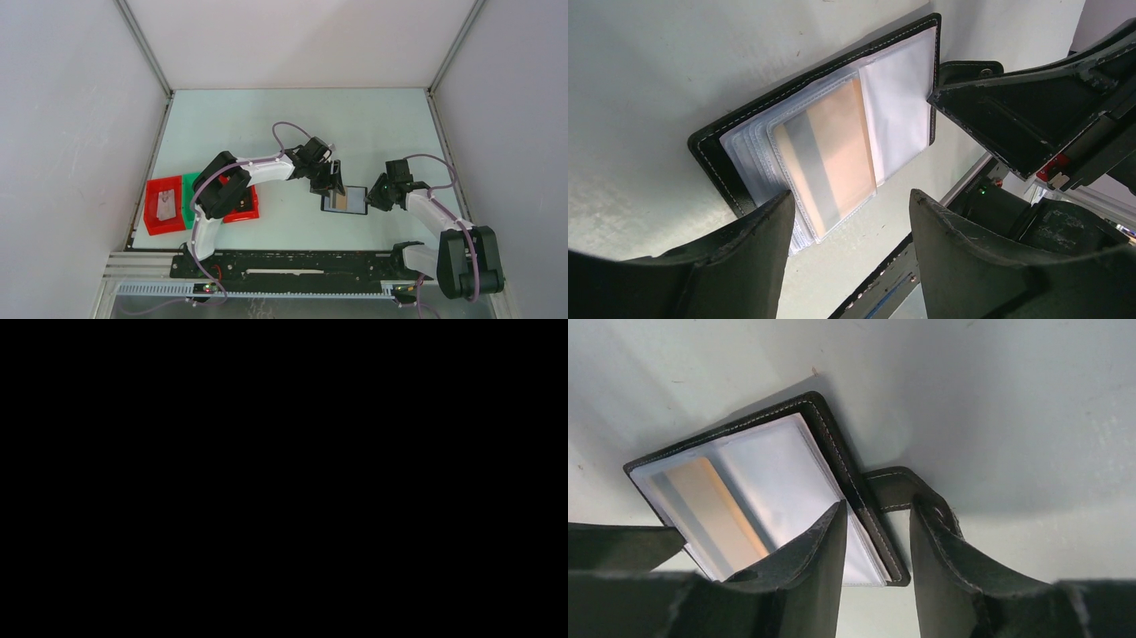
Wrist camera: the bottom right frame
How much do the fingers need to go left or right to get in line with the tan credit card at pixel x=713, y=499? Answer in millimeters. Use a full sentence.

The horizontal offset in the image from the tool tip to the tan credit card at pixel x=713, y=499 is 89 mm left.

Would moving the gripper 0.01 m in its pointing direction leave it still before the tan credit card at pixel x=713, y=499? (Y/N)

Y

